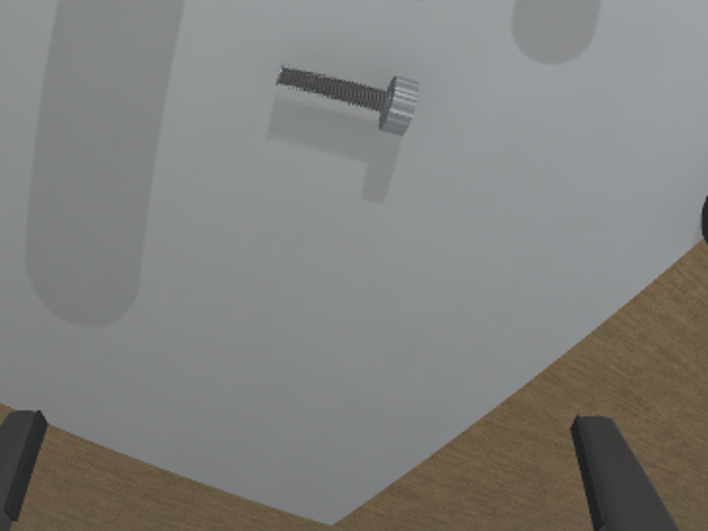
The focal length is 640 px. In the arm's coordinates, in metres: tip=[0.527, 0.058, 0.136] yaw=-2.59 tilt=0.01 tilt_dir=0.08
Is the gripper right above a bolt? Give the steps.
Bolt: pixel (389, 102)
Going straight down, the gripper lands at: (339, 22)
Offset right in the picture ≈ 0.025 m
Offset up in the picture ≈ -0.034 m
Picture right, in the arm's axes = (cos(yaw), sin(yaw)) = (cos(-2.59), sin(-2.59)) = (-0.852, -0.524)
Picture up, in the arm's axes = (-sin(yaw), cos(yaw)) = (0.524, -0.852)
Move = offset right × picture right + offset up × picture up = 0.025 × (-0.852, -0.524) + (-0.034) × (0.524, -0.852) = (-0.039, 0.016) m
Goal = tip + move = (0.527, 0.058) + (-0.039, 0.016) = (0.488, 0.074) m
Distance to move = √((-0.039)² + 0.016²) = 0.042 m
Lined up (within 0.02 m)? 0.042 ≥ 0.02, so no
